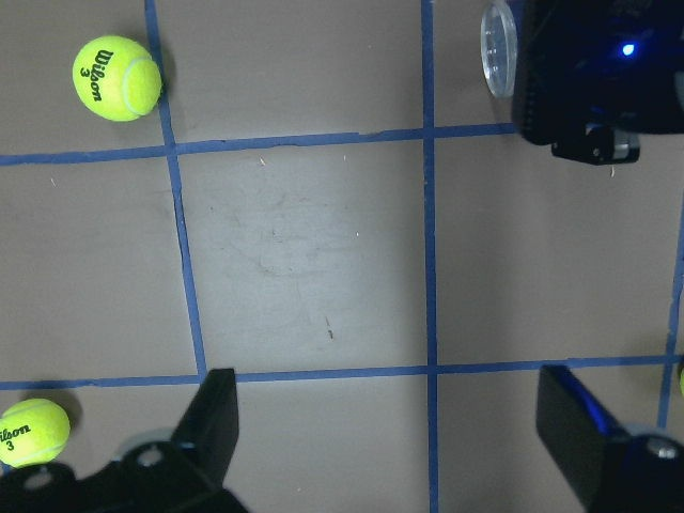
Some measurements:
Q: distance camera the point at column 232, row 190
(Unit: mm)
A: ~479 millimeters
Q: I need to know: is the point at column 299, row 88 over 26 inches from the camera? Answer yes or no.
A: no
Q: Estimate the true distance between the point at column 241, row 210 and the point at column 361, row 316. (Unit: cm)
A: ~16.1 centimeters
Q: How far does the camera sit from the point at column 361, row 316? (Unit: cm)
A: ~50.9 centimeters
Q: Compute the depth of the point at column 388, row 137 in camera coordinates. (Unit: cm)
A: ~46.1 centimeters
